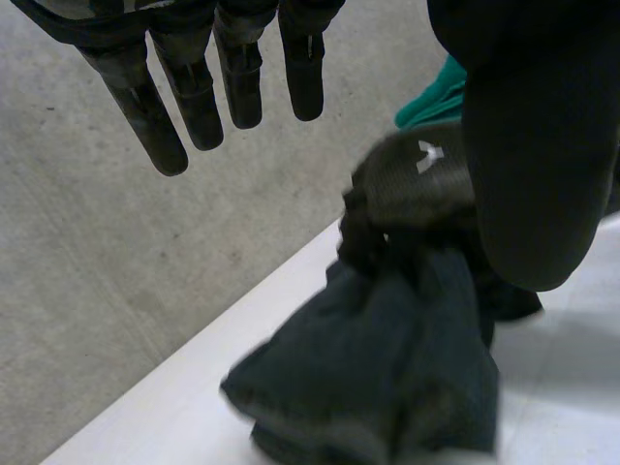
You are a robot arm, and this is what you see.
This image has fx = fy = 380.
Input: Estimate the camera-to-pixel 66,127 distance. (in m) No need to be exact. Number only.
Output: 0.57
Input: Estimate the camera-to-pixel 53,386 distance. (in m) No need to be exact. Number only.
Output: 0.54
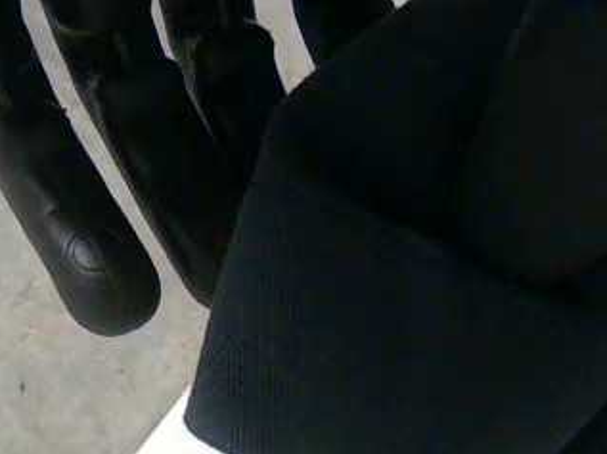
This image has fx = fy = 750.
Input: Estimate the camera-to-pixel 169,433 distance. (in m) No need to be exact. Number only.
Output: 0.53
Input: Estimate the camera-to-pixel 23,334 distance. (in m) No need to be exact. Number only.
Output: 0.56
